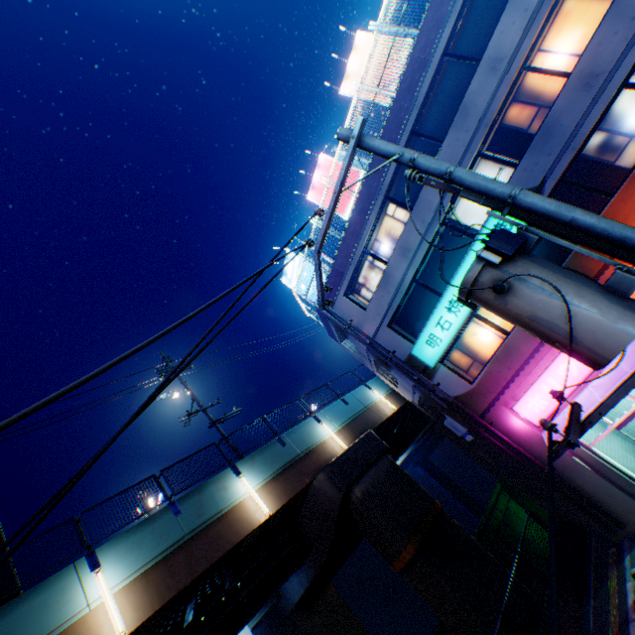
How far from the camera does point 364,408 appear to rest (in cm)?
1888

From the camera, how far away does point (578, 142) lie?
1014 cm

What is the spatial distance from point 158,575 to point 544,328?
12.4 m

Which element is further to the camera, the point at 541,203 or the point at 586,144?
the point at 586,144

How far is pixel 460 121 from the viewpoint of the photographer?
40.0 feet

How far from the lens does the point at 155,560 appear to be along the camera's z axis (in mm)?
9969

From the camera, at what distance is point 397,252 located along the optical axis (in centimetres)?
1487

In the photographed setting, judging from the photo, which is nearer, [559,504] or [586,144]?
[586,144]

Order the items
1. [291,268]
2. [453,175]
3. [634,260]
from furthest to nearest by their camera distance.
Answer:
1. [291,268]
2. [453,175]
3. [634,260]

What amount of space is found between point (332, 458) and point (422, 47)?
1750 centimetres

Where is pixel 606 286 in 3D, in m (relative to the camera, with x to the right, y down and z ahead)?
(2.93, -0.32, 3.21)

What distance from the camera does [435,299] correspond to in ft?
48.5

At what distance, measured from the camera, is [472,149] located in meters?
12.1

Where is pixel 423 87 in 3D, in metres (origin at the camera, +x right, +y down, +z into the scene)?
(4.28, -9.30, 12.85)

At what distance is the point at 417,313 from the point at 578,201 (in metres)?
7.21

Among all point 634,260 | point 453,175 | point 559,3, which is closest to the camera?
point 634,260

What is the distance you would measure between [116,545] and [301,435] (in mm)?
8083

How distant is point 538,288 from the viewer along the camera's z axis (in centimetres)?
337

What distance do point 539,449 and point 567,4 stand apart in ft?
50.7

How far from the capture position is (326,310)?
60.3 feet

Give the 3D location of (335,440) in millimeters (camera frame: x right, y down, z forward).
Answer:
(938, 6259, 16219)

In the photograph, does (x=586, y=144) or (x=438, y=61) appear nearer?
(x=586, y=144)

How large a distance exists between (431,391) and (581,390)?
17.9 feet
